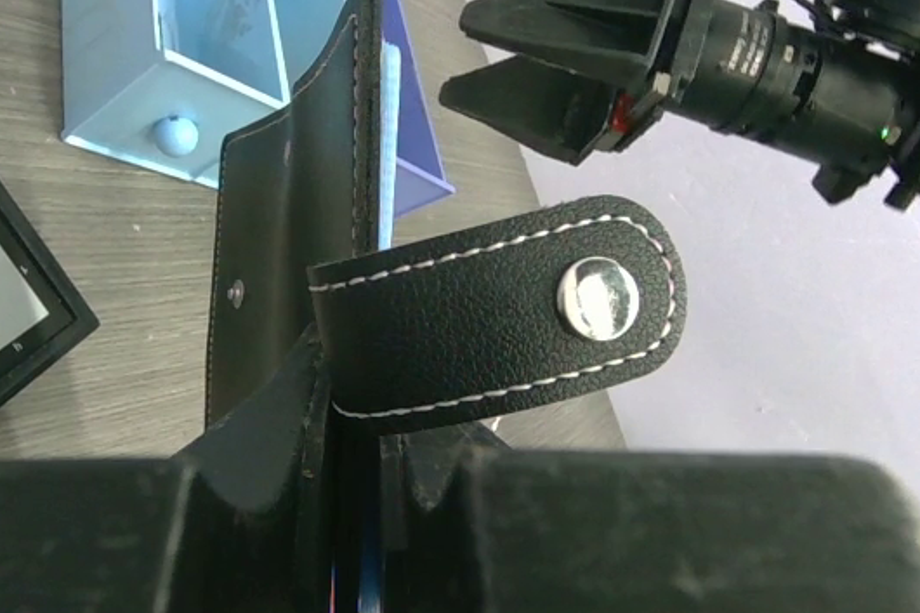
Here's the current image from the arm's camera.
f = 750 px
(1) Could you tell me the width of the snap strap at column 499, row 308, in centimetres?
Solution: Approximately 2.0 cm.
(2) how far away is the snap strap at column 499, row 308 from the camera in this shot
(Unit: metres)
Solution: Looks like 0.080 m.
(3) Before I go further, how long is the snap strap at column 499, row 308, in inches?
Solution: Maybe 1.5 in.
